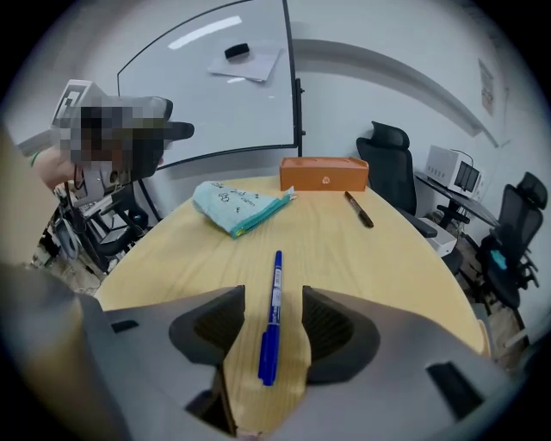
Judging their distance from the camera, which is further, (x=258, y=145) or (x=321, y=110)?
(x=321, y=110)

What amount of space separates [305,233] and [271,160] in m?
0.830

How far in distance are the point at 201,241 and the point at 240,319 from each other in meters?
0.166

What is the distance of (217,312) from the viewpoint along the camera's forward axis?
2.58 inches

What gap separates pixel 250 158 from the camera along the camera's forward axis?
88.1 centimetres

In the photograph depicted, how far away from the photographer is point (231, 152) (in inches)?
24.12

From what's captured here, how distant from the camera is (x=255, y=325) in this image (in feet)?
0.336

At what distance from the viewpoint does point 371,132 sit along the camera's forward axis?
681mm

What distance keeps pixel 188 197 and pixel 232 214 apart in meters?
1.176

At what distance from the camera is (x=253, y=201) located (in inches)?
10.63

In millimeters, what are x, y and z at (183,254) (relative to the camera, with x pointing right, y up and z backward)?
(-152, -52, -187)

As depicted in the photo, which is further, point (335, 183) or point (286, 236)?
point (335, 183)

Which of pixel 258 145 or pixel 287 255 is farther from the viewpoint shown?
pixel 258 145

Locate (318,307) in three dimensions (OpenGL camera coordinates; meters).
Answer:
(0.027, -0.053, -0.071)

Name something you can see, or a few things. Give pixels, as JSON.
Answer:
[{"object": "blue pen", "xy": [268, 349]}]

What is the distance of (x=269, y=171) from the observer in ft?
3.068

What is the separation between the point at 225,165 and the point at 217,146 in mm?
337

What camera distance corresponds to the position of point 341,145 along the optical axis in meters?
0.775
